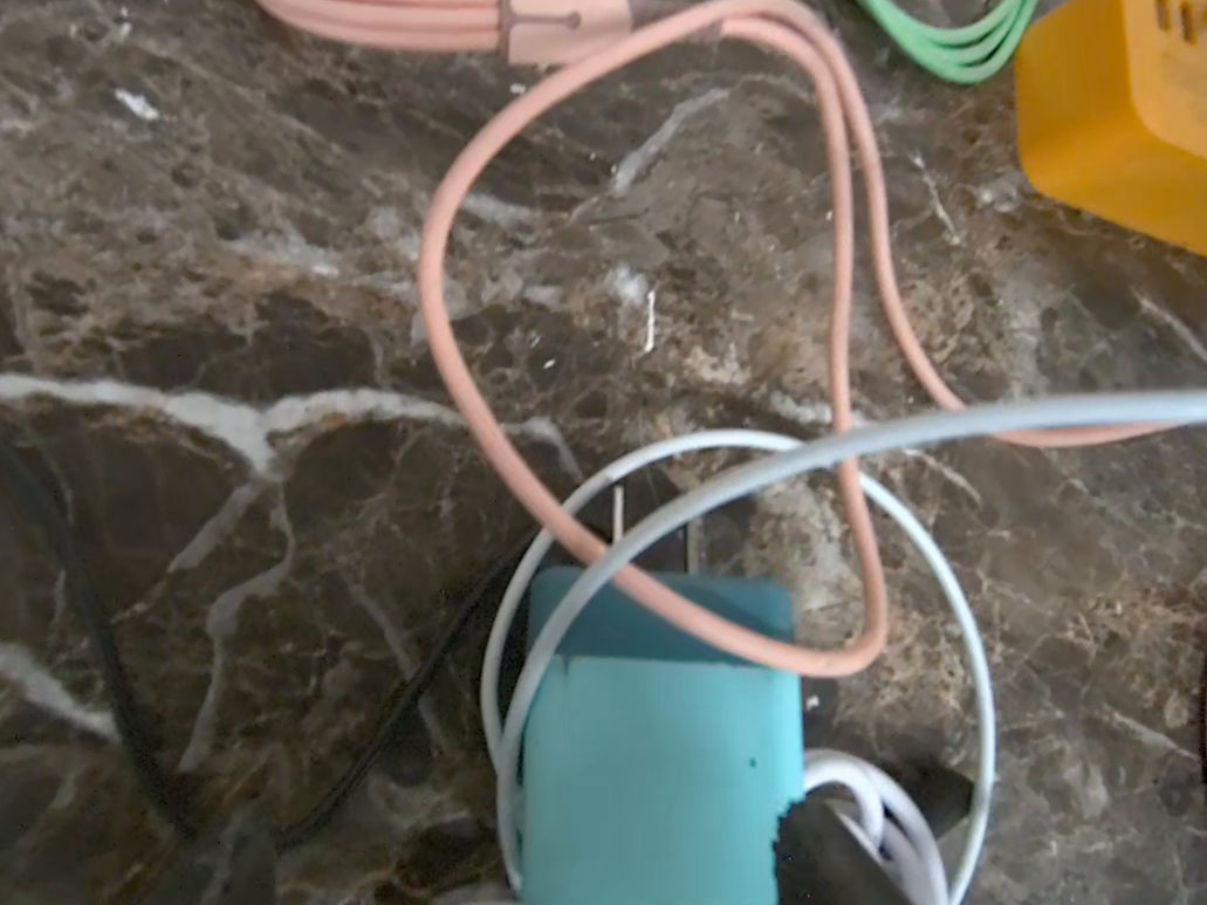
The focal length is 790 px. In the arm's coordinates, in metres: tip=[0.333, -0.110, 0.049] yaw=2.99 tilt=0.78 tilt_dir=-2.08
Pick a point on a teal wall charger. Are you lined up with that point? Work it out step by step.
Teal wall charger: pixel (664, 795)
Where the gripper would land if it went straight down: (433, 791)
Error right in the picture ≈ 0.025 m
Error up in the picture ≈ 0.004 m
Picture right, in the arm's axes = (cos(yaw), sin(yaw)) = (cos(2.99), sin(2.99)) = (-0.989, 0.151)
Picture up, in the arm's axes = (-sin(yaw), cos(yaw)) = (-0.151, -0.989)
Move = error right × picture right + error up × picture up = 0.025 × (-0.989, 0.151) + 0.004 × (-0.151, -0.989) = (-0.025, 0.000) m
Target = tip + move = (0.333, -0.110) + (-0.025, 0.000) = (0.308, -0.110) m
Distance to move = √((-0.025)² + 0.000²) = 0.025 m
Lined up (within 0.02 m)? 0.025 ≥ 0.02, so no
